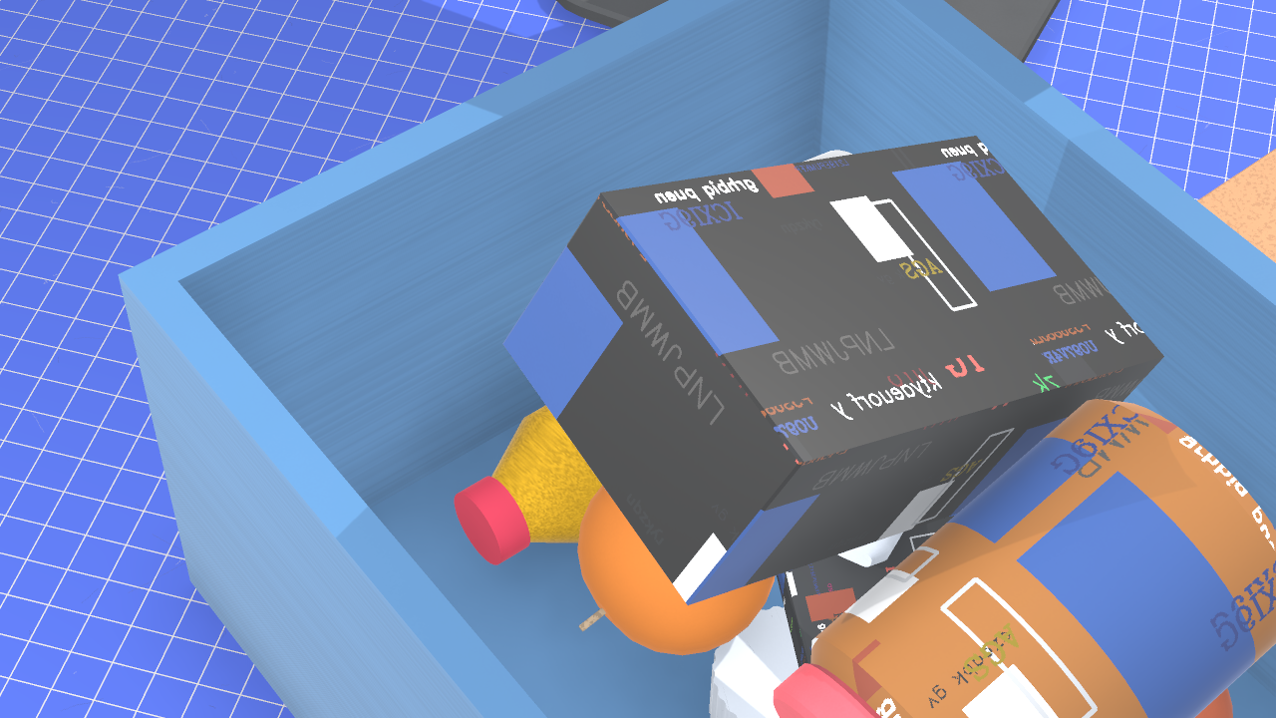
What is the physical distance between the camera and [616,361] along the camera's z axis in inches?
24.79

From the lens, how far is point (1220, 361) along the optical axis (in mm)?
759

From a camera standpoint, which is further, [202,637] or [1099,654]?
[202,637]

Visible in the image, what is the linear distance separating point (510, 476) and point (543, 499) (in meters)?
0.015

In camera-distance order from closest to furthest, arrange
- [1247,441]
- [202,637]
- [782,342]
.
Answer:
[782,342]
[1247,441]
[202,637]

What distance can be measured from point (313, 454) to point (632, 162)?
0.688ft

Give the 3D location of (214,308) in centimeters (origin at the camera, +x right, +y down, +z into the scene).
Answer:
(-13.7, -1.6, 74.2)

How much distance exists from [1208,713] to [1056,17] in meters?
0.414

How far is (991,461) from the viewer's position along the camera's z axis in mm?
688

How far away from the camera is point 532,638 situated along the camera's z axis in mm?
836

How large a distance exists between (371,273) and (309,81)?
0.899 feet

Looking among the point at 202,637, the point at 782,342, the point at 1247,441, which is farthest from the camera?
the point at 202,637

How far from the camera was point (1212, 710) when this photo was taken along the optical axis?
2.500 ft

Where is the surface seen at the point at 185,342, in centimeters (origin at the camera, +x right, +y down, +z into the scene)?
(-14.0, -0.5, 70.6)

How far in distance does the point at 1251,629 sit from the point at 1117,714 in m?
0.048

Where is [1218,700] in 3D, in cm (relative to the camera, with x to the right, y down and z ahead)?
(19.5, 11.4, 76.6)

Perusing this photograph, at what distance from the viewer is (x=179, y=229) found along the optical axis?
3.188 feet

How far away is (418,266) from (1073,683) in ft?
0.951

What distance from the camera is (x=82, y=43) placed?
3.432 feet

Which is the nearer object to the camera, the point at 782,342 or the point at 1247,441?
the point at 782,342

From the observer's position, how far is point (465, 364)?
0.852m

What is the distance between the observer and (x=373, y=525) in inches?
26.08
